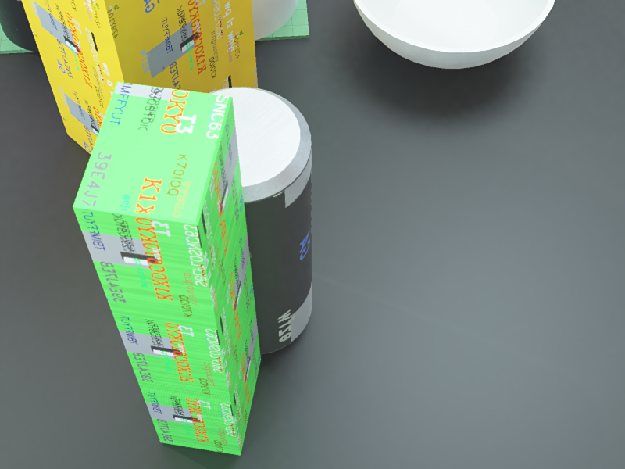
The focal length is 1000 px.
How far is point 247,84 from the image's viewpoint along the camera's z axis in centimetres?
49.7

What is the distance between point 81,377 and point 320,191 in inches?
5.93

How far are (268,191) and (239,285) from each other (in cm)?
3.8

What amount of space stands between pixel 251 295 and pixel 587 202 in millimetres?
199

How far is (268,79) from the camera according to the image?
1.809ft

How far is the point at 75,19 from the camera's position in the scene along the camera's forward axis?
41.5 centimetres

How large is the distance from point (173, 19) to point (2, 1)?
0.515 ft

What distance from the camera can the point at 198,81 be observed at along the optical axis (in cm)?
46.3

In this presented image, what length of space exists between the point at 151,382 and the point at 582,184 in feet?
0.83

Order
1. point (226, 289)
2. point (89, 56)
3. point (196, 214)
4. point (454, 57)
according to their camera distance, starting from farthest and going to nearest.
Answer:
point (454, 57)
point (89, 56)
point (226, 289)
point (196, 214)

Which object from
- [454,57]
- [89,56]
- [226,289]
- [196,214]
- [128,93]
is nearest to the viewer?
[196,214]

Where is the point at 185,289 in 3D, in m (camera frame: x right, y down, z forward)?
(-0.040, 0.017, 0.312)

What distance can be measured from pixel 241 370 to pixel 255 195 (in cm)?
8.6

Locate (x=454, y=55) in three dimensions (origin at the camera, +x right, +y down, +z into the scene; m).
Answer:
(0.073, -0.091, 0.511)

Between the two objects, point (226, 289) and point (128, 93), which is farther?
point (226, 289)

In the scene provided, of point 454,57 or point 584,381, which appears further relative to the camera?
point 454,57

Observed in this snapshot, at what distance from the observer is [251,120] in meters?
0.37

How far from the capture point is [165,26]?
419 mm

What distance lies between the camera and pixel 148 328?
34.1 centimetres

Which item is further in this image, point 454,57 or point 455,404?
point 454,57

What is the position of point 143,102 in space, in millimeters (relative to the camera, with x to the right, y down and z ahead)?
(-51, -40, 299)

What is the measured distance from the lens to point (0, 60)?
55.9 cm

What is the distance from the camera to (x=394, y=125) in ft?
1.75
